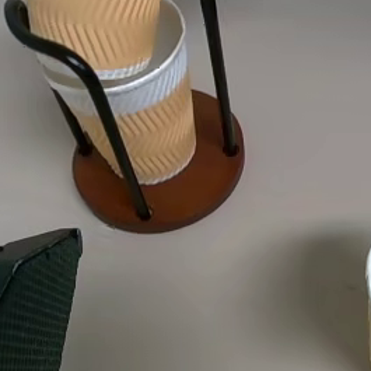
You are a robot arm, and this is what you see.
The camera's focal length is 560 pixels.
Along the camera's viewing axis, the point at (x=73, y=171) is 0.341 m out.
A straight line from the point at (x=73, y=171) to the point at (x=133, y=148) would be 0.062 m long.
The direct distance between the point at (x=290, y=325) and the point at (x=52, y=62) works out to 0.171 m.
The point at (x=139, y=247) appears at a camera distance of 0.318 m.
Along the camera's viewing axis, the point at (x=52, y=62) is 0.247 m out.
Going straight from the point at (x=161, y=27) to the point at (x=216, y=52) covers 0.032 m.
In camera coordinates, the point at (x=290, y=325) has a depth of 0.277 m.
